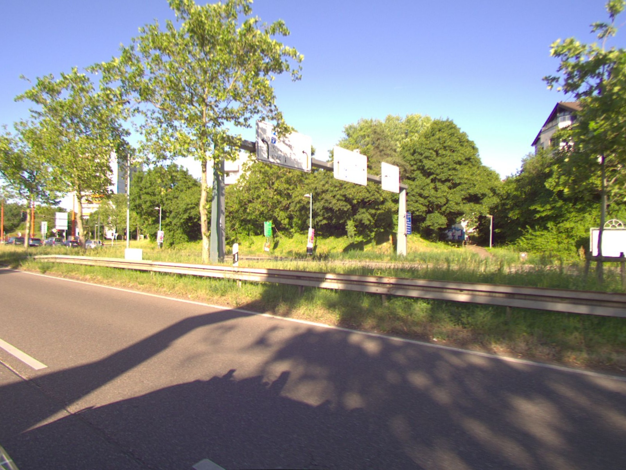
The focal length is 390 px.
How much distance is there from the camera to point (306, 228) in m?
47.5

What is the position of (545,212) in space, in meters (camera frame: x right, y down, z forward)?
(18.57, -1.78, 32.86)

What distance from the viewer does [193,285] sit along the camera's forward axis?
10.3 meters

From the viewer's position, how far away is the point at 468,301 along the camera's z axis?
250 inches

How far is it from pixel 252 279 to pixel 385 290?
3307 millimetres

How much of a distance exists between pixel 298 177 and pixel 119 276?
33.5 metres

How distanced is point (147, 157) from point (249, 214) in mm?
35608

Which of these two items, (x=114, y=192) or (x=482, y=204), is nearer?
(x=114, y=192)

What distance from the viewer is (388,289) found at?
281 inches

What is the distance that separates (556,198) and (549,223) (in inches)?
85.5

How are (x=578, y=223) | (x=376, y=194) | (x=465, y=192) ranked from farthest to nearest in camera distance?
(x=465, y=192) > (x=376, y=194) > (x=578, y=223)

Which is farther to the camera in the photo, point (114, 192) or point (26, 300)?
point (114, 192)

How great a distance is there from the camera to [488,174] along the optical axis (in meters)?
43.0

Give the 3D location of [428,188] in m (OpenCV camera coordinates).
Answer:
(11.15, -4.34, 39.04)

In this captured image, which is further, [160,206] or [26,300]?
[160,206]

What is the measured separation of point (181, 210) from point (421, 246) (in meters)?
29.0

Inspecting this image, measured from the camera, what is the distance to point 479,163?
140ft

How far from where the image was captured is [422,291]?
6797 millimetres

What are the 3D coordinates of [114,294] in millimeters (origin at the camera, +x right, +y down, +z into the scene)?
(-5207, 1518, 9854)

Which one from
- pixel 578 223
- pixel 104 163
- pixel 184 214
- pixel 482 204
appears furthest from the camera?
pixel 184 214

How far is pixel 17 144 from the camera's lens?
30817 mm

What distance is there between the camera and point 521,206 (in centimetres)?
4238

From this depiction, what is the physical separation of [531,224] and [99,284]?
36.8 metres
